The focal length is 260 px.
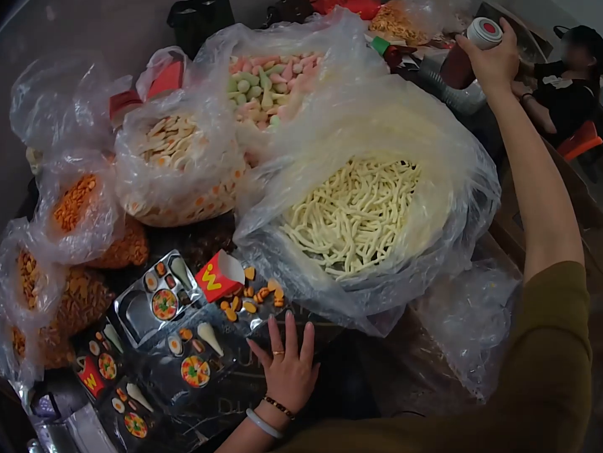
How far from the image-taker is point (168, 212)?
1.314 ft

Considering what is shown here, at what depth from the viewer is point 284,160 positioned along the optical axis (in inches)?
17.30

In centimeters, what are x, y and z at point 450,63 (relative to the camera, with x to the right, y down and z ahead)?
(25.8, -30.2, 33.8)

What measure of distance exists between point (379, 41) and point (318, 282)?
741 millimetres

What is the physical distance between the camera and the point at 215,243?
0.460 meters

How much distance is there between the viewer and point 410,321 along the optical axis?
0.583 m

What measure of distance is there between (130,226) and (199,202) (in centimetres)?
16.4

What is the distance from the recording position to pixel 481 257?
2.347 feet

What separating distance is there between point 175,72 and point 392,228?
0.622 meters

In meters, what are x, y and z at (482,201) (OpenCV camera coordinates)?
(0.396, -0.060, 0.464)

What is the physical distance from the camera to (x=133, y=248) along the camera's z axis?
439 millimetres

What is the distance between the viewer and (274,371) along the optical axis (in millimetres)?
354

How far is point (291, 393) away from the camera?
32.7 cm

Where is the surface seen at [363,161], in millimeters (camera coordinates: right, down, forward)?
(127, -135, 508)

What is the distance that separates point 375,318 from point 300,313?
134 millimetres

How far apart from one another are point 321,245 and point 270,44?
47.7 centimetres

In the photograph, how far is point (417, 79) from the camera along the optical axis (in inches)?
25.87
